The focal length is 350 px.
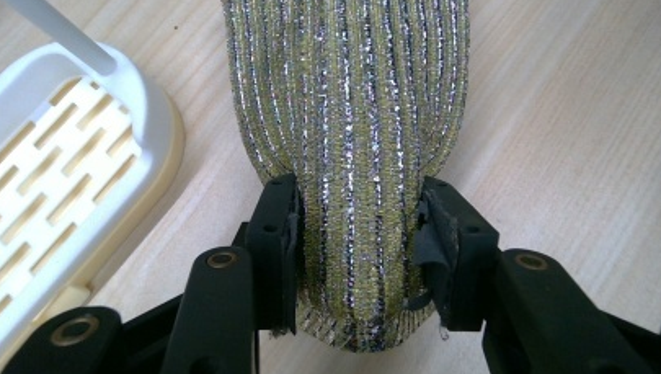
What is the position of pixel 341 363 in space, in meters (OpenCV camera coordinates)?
(0.004, 0.059, 0.119)

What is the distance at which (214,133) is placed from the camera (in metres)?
0.141

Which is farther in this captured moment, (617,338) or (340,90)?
(340,90)

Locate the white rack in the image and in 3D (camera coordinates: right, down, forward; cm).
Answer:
[54, 193], at (-10.1, 0.2, 12.7)

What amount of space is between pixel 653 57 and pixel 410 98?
0.123 meters

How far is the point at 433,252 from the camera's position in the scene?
83mm

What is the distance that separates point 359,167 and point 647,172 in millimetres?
116

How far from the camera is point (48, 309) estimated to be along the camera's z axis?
122 mm

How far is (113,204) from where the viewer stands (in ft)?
0.396

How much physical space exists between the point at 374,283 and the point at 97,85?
13.0 cm

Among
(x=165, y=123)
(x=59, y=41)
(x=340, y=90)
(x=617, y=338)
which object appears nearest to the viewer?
(x=617, y=338)

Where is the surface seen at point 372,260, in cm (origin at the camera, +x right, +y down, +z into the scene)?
(1.0, 1.7, 8.4)

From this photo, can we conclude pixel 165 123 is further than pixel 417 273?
Yes

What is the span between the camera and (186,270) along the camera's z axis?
130 millimetres

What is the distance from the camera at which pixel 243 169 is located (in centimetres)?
13.7

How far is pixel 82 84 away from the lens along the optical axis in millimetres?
136

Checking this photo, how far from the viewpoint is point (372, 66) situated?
0.083 metres

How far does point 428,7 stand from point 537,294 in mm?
74
